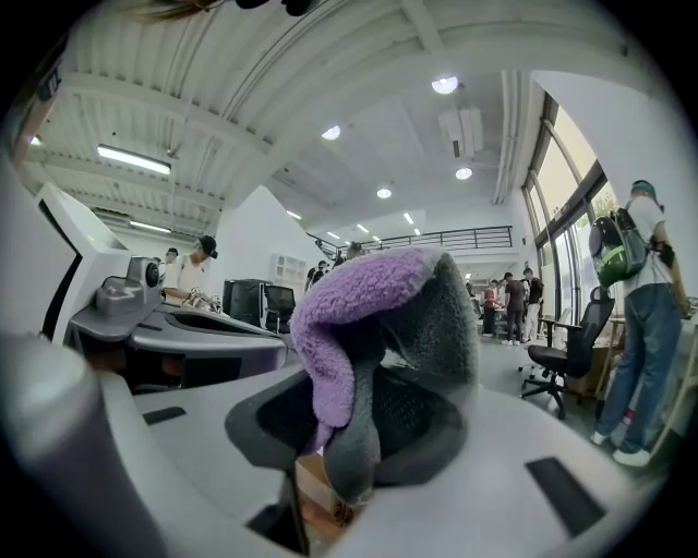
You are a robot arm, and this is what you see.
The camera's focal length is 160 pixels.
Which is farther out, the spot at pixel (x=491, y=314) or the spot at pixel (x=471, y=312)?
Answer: the spot at pixel (x=491, y=314)
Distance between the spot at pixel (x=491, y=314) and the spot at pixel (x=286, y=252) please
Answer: ~5.26 m
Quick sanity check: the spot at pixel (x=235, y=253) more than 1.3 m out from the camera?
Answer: yep
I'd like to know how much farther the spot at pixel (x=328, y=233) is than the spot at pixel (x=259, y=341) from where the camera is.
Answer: ~5.94 m
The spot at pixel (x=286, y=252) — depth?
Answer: ~3.96 m
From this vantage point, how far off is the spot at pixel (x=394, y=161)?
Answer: ~3.71 m
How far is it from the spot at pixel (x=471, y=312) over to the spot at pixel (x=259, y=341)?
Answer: ~0.13 m
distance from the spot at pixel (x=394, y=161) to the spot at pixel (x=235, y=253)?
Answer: ~4.43 m
